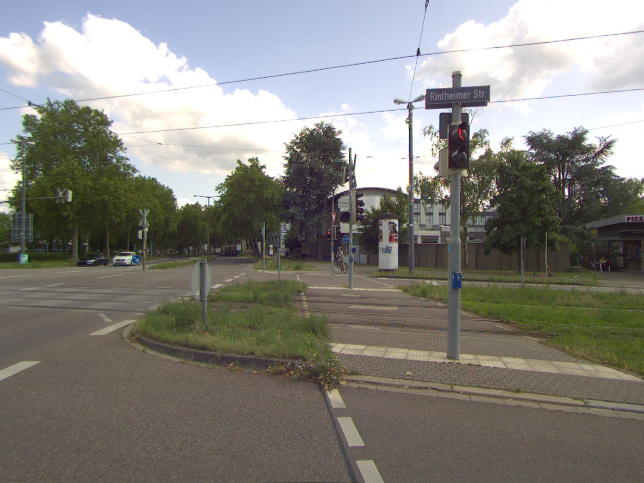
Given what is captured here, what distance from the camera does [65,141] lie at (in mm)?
43719

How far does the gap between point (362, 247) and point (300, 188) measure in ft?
40.7

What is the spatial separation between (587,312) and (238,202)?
43.9 meters

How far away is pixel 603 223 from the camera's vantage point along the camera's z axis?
33289mm

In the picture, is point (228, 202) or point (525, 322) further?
point (228, 202)

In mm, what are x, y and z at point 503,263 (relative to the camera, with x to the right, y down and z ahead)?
(15312, 1813, 33930)

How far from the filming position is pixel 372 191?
53161mm

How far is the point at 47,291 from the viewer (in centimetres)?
1266

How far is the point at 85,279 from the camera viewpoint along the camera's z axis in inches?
658

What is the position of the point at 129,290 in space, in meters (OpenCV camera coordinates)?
(-6.47, 1.57, 13.13)

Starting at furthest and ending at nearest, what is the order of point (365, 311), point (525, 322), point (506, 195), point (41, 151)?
point (41, 151) → point (506, 195) → point (365, 311) → point (525, 322)

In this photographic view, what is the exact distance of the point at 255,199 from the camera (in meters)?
51.8

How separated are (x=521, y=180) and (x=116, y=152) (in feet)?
147

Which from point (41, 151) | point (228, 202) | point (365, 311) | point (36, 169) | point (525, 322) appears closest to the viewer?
point (525, 322)

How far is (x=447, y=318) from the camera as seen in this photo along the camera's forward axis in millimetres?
8332

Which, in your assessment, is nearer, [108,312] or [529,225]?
[108,312]

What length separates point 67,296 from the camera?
11.1 metres

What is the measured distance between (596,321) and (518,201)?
2229 cm

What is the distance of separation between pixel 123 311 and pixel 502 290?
10664 millimetres

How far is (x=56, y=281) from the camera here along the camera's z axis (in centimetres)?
1590

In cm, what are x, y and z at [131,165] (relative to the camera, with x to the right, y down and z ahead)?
(-2374, -913, 4876)

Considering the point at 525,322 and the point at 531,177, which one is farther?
the point at 531,177

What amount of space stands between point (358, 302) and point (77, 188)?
41.5 m
